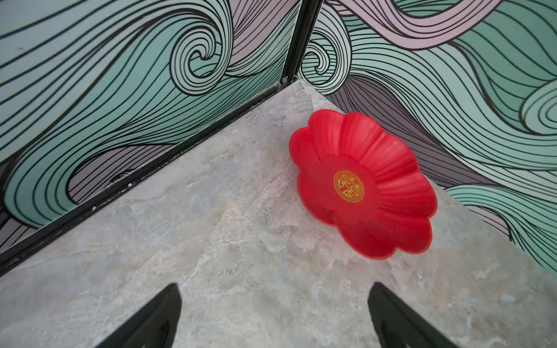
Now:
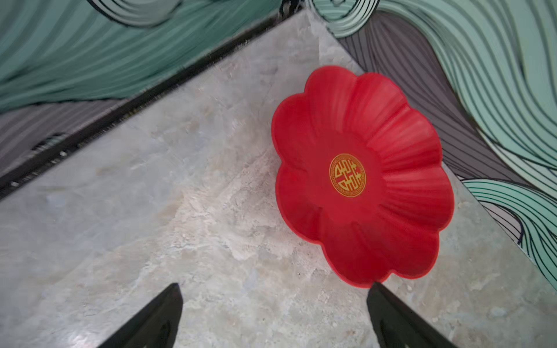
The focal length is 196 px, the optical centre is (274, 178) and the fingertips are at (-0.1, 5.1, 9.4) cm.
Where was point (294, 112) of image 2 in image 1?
[302, 140]
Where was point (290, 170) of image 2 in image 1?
[306, 181]
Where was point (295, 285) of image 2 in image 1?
[320, 273]
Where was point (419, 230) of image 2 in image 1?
[413, 221]
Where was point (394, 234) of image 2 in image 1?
[394, 227]
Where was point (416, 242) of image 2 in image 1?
[412, 229]
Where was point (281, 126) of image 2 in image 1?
[295, 148]
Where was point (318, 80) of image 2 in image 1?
[316, 118]
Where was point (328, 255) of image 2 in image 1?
[346, 238]
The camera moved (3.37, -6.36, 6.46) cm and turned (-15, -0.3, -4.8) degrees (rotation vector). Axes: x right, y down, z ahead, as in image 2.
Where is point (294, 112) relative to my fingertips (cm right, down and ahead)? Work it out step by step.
Match in image 1: (302, 140)
Lens distortion: small
Without the rotation = (302, 140) rotated by (15, 0.3, 4.8) degrees = (311, 85)
Shift in y = 85 - 112 = -27 px
Pixels from centre = 85 - 178 = -93 px
Depth = (focal length * move down - pixels from centre * move ahead) / shift = (196 * (-6.36) - (-93) * 6.46) / (-27) = (-1246.56 - (-600.78)) / (-27) = -645.78 / (-27) = 23.9 cm
Right of the camera ≈ 2.4 cm
Down from the camera ≈ -7.7 cm
From the fingertips = (right, down, depth) - fingertips = (2.4, -7.7, 23.9) - (-0.1, 5.1, 9.4) = (2.5, -12.8, 14.5) cm
Would closing now pinch that exact spot? no
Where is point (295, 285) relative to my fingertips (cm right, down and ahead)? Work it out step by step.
Match in image 1: (320, 273)
Lens distortion: small
Without the rotation = (320, 273) rotated by (15, 0.3, 4.8) degrees = (312, 219)
Shift in y = 219 - 285 = -66 px
Pixels from centre = 219 - 178 = 41 px
Depth = (focal length * move down - pixels from centre * move ahead) / shift = (196 * (-6.36) - 41 * 6.46) / (-66) = (-1246.56 - 264.86) / (-66) = -1511.42 / (-66) = 22.9 cm
Right of the camera ≈ 2.5 cm
Down from the camera ≈ 11.6 cm
From the fingertips = (right, down, depth) - fingertips = (2.5, 11.6, 22.9) - (-0.1, 5.1, 9.4) = (2.6, 6.5, 13.5) cm
Would closing now pinch that exact spot? no
